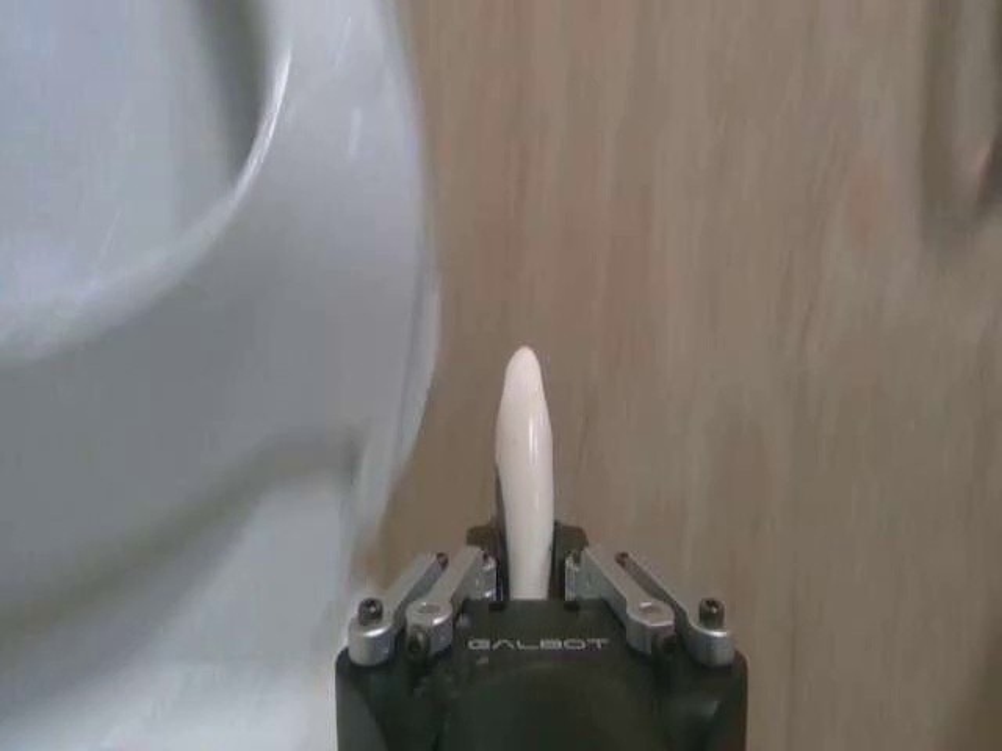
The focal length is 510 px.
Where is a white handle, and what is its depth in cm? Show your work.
Pixel: (523, 438)
Opposite edges: (498, 474), (552, 472)
Apparent span = sqrt((552 - 498)^2 + (474 - 472)^2) = 54 px
Physical span ≈ 1.9 cm
Distance from the camera = focal length * physical span / apparent span = 510 * 1.9 / 54 = 17.9 cm
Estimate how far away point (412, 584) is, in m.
0.14
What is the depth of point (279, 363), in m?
0.23
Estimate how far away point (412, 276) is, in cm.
27.4
